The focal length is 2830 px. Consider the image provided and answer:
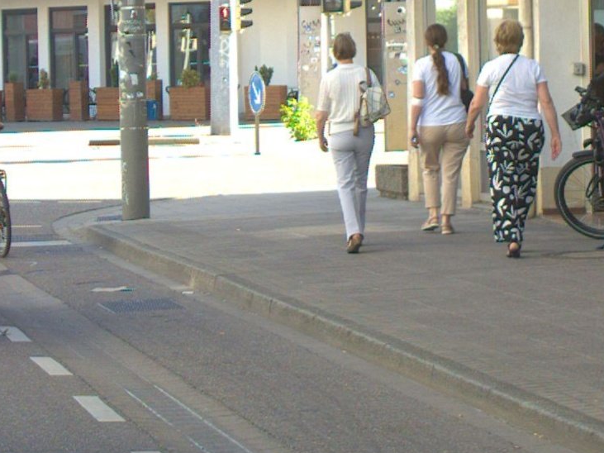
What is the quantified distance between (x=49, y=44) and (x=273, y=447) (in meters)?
65.9

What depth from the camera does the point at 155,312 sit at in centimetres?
1821

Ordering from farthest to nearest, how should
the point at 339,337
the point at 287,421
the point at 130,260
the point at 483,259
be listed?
1. the point at 130,260
2. the point at 483,259
3. the point at 339,337
4. the point at 287,421

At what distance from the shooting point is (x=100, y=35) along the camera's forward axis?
75730 mm

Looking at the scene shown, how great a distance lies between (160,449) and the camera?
11.8 m

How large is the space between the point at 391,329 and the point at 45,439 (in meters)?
3.86

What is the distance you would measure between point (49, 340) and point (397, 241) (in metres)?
5.81

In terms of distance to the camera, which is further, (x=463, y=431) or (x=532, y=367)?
(x=532, y=367)

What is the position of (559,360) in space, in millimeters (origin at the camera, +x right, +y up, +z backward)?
(1230, -632, -13713)

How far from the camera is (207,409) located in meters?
13.2

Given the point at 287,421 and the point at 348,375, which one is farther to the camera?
the point at 348,375

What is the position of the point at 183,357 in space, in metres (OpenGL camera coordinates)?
(-0.65, -0.71, -15.46)

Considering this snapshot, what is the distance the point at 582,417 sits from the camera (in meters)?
11.7

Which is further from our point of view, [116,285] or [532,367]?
[116,285]

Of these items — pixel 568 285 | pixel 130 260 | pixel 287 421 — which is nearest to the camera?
pixel 287 421

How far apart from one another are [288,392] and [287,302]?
4.11 metres

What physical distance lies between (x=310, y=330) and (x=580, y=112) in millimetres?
3804

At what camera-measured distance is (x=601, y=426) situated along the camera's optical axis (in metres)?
11.4

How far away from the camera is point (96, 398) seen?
13.5 meters

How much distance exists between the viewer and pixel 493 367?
44.1 feet

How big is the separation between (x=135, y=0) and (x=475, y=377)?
61908 mm

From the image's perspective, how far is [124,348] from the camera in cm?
1624

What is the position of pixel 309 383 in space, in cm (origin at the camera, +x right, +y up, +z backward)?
(3, -77, -1400)
